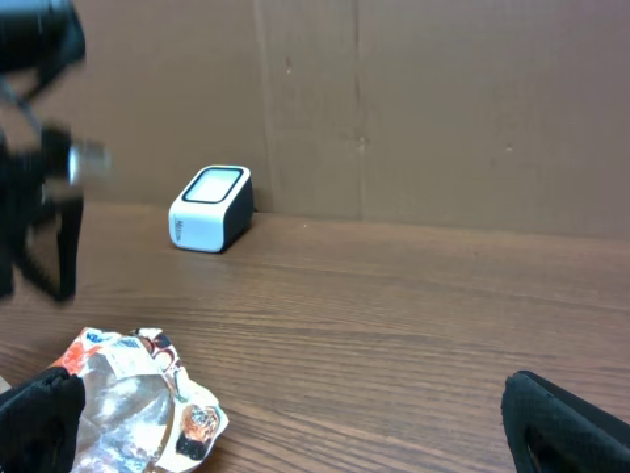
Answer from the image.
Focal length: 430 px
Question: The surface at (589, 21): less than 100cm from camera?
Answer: yes

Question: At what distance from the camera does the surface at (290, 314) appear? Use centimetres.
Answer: 44.4cm

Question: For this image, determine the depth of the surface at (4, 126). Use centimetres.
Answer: 85.3cm

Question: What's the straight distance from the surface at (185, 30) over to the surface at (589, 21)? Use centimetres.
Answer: 52.9cm

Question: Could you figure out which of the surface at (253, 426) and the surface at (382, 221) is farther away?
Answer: the surface at (382, 221)

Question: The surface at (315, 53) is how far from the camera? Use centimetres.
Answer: 58.4cm

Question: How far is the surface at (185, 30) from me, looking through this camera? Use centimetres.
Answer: 63.5cm

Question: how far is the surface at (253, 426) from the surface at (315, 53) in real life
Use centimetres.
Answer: 47.8cm

